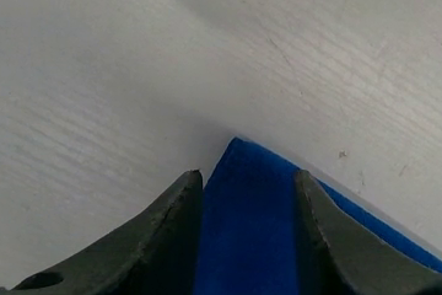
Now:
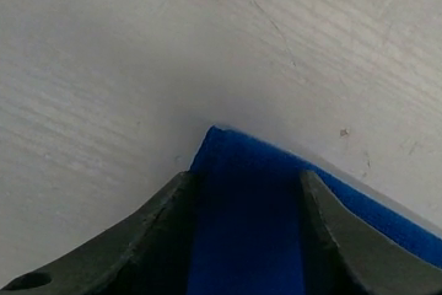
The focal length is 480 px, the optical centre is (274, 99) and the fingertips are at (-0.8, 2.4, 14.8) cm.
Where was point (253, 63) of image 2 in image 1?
[266, 90]
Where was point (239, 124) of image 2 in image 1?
[252, 142]
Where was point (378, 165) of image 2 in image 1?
[371, 184]
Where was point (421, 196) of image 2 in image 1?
[409, 213]
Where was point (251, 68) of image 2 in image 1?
[264, 94]
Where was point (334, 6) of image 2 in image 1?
[338, 45]
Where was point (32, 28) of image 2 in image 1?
[81, 53]
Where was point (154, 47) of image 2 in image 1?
[182, 73]
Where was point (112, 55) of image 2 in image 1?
[146, 79]
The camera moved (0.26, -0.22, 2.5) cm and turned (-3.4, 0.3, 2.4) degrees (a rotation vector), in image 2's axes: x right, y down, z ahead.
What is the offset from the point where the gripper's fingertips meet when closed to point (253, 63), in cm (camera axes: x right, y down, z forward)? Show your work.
Same point in image 1: (266, 90)
Lens distortion: small
With the camera's turn undone = (266, 90) rotated by (3.4, -0.3, -2.4) degrees = (262, 62)
Parallax in x = 262 - 253 = 9 px, too small to triangulate
Depth ≈ 15.4 cm
Right of the camera = (x - centre x) * depth / focal length = (253 - 274) * 15.4 / 480 = -0.7 cm
Down from the camera = (y - centre y) * depth / focal length = (63 - 99) * 15.4 / 480 = -1.2 cm
From the fingertips = (right, down, depth) - fingertips = (-0.7, -1.2, 15.4) - (-0.8, 2.4, 14.8) = (0.1, -3.6, 0.6) cm
Between the fingers? no
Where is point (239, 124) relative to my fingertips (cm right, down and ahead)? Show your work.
Same point in image 1: (252, 142)
Lens distortion: small
With the camera's turn undone = (252, 142) rotated by (3.4, -0.3, -2.4) degrees = (251, 114)
Parallax in x = 251 - 239 = 12 px
Pixels from centre = 251 - 274 = -23 px
Depth = (focal length * move right - pixels from centre * move ahead) / parallax = (480 * 0.26 - (-23) * 2.5) / 12 = (124.8 - (-57.5)) / 12 = 182.3 / 12 = 15.2 cm
Right of the camera = (x - centre x) * depth / focal length = (239 - 274) * 15.2 / 480 = -1.1 cm
Down from the camera = (y - centre y) * depth / focal length = (124 - 99) * 15.2 / 480 = 0.8 cm
From the fingertips = (right, down, depth) - fingertips = (-1.1, 0.8, 15.2) - (-0.8, 2.4, 14.8) = (-0.3, -1.6, 0.4) cm
Between the fingers? maybe
